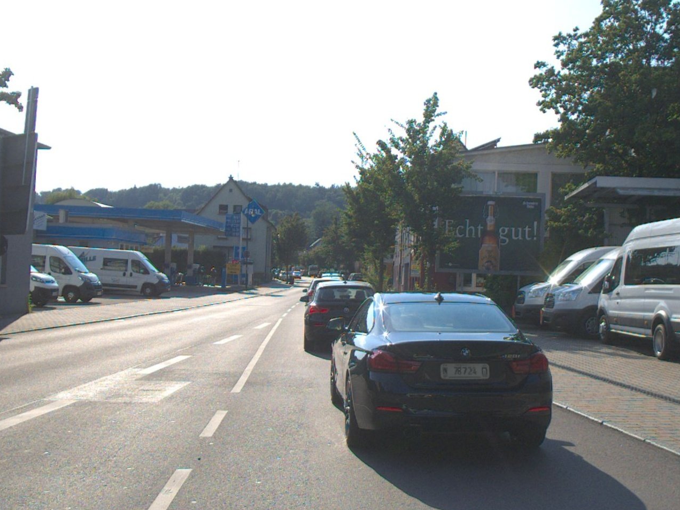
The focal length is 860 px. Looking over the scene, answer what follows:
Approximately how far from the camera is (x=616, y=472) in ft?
22.3

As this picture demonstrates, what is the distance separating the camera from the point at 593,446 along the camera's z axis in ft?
26.0

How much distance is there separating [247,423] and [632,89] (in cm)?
2521

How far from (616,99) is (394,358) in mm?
24700

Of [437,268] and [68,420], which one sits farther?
[437,268]

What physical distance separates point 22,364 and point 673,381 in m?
10.7

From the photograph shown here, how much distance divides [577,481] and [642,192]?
74.6 ft

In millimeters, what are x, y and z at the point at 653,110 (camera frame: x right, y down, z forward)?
(9878, -4345, 27436)

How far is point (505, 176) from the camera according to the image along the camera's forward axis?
37450 millimetres

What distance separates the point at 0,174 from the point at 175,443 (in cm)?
2002

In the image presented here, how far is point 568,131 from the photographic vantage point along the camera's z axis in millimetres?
30085

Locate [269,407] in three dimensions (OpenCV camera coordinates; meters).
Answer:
(-0.85, 1.74, 10.28)

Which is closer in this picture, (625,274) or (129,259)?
(625,274)

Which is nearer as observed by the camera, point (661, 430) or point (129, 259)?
point (661, 430)

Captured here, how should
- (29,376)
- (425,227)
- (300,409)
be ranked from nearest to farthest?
1. (300,409)
2. (29,376)
3. (425,227)

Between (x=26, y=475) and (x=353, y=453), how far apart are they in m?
2.72

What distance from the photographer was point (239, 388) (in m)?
12.0

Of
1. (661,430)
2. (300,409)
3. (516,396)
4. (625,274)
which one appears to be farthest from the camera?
(625,274)

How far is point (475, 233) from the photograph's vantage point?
31204mm

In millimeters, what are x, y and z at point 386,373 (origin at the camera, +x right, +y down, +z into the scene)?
(376, 916, 6962)

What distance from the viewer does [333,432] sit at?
8.51 metres

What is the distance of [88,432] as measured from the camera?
337 inches

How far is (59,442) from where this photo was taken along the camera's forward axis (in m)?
8.10
